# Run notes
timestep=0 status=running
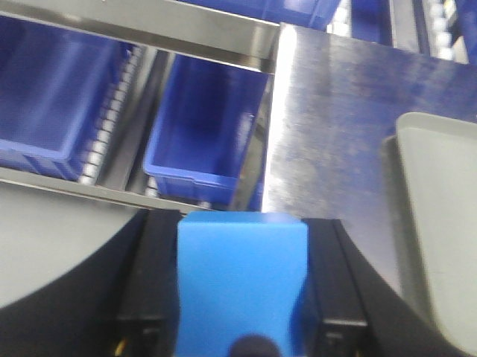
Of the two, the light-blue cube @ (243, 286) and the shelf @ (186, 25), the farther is the shelf.
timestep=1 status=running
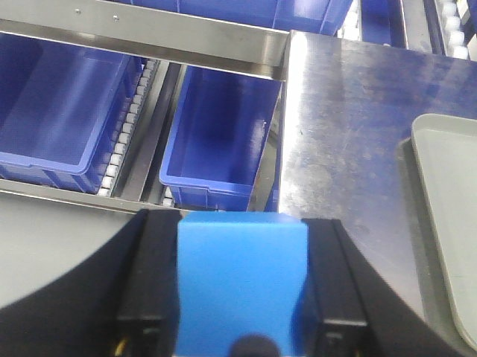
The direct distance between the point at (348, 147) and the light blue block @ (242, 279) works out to 31.8 centimetres.
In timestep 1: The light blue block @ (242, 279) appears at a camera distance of 9.3 centimetres.
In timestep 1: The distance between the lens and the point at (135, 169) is 100.9 centimetres.
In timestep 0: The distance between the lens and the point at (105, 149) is 100.1 centimetres.
